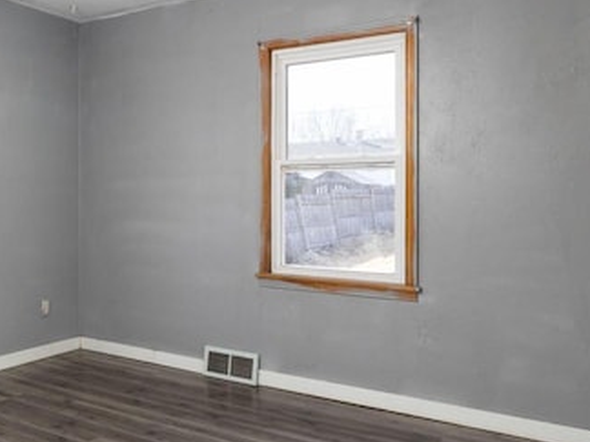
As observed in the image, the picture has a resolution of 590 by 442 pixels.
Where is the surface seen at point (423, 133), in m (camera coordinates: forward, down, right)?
(3.78, -0.52, 0.73)

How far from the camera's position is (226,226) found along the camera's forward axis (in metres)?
4.42

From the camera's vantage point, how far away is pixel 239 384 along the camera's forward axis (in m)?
4.27

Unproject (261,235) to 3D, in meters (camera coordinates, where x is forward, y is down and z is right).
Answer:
(4.29, 0.10, -0.24)

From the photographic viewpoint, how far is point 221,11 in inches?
172

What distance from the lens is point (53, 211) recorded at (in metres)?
4.73

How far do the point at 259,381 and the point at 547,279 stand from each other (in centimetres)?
190

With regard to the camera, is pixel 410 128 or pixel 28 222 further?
pixel 28 222

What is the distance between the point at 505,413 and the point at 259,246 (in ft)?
5.74

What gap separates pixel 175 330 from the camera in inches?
182

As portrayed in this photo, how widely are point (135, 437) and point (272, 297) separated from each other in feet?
4.53

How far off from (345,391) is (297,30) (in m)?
2.36

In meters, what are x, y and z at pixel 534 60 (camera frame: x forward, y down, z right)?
(3.51, -0.86, 1.24)

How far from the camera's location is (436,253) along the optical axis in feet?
12.4

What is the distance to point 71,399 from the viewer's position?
3.77 metres

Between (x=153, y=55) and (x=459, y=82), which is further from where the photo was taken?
(x=153, y=55)

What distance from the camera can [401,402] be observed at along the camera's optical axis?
12.7ft

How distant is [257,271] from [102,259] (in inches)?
56.1

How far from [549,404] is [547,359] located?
24 centimetres

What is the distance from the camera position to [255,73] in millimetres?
4279
